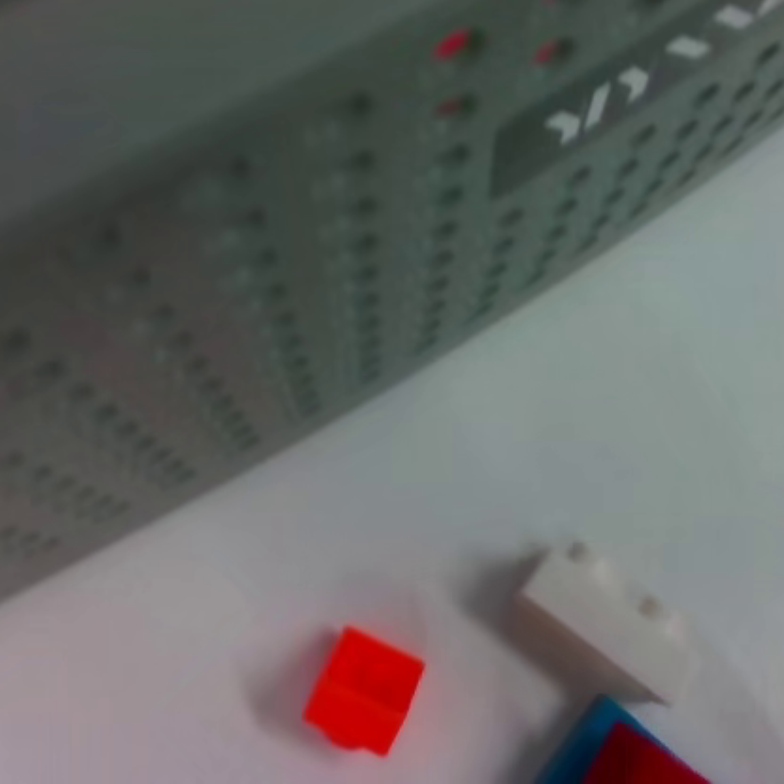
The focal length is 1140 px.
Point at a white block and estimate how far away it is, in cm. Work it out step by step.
Position in the image: (622, 634)
Opposite edges: (536, 572), (684, 685)
Size in pixels = sqrt((684 - 536)**2 + (685 - 572)**2) = 186 px
Real size ~ 3.1 cm
Depth = focal length * real size / size in pixels = 1140 * 3.1 / 186 = 19.0 cm
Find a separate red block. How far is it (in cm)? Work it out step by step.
Position in the image: (359, 703)
Opposite edges: (339, 745), (387, 645)
Size in pixels = sqrt((387 - 339)**2 + (745 - 645)**2) = 111 px
Real size ~ 1.8 cm
Depth = focal length * real size / size in pixels = 1140 * 1.8 / 111 = 18.5 cm
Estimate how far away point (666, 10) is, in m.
0.107
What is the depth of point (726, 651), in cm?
21.0
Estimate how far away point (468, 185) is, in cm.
11.7
